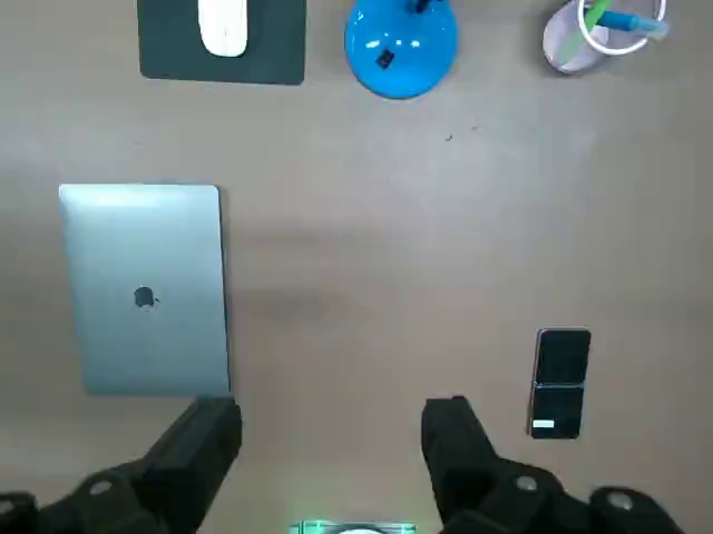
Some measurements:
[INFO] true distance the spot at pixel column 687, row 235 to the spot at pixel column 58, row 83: 34in
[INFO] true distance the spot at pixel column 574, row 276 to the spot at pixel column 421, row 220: 9in
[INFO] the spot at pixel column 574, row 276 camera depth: 23in
